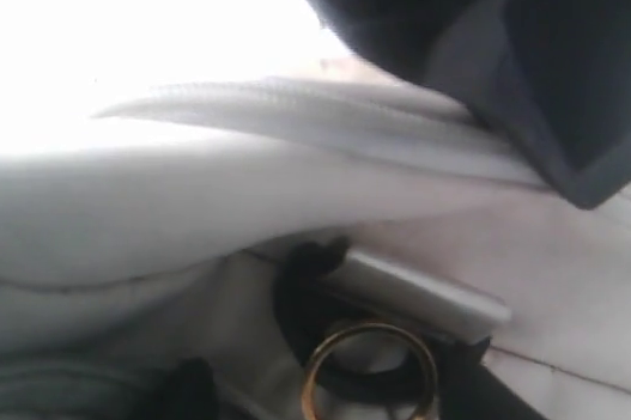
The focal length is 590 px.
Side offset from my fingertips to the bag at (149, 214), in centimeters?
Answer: left by 2.7 cm
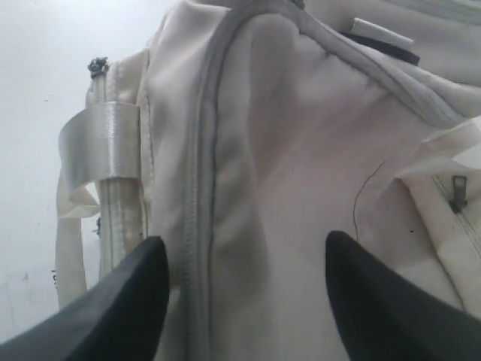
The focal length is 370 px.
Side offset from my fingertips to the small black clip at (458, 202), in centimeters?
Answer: right by 19.4 cm
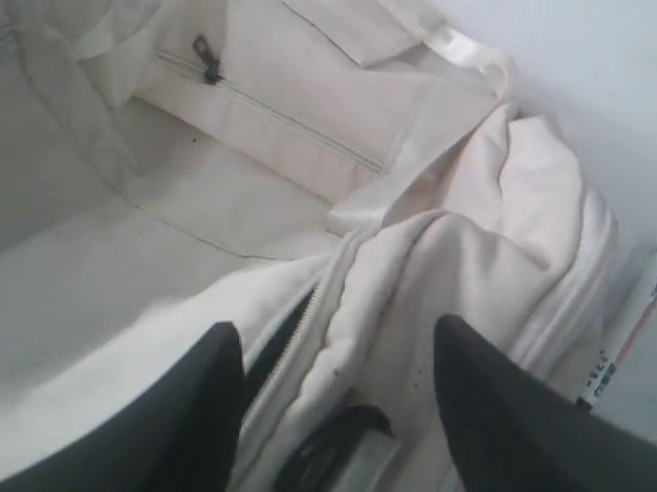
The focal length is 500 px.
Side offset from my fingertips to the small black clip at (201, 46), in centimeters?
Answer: left by 8.3 cm
